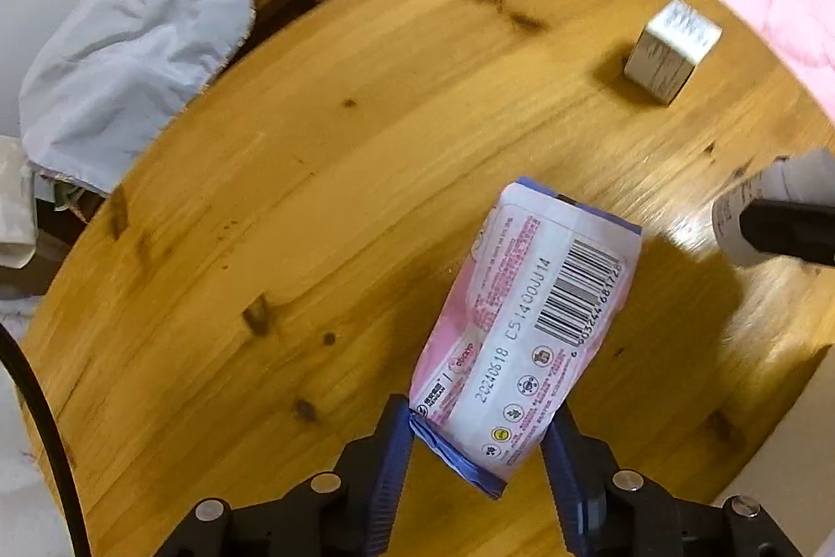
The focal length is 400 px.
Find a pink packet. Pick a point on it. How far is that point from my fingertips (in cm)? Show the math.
Where the fingertips would meet: at (473, 408), depth ≈ 13.1 cm
Pink packet: at (539, 289), depth ≈ 9.8 cm
Forward = object depth - fingertip depth = 9.8 - 13.1 = -3.3 cm
Right of the fingertips ≈ 1.6 cm
Down from the fingertips ≈ -3.8 cm
Total distance = sqrt(forward^2 + right^2 + down^2) = sqrt((-3.3)^2 + 1.6^2 + (-3.8)^2) = 5.3 cm
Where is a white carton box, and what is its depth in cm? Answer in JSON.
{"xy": [676, 39], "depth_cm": 14.7}
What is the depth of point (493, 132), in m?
0.183
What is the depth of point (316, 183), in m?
0.182
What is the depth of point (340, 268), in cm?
17.7
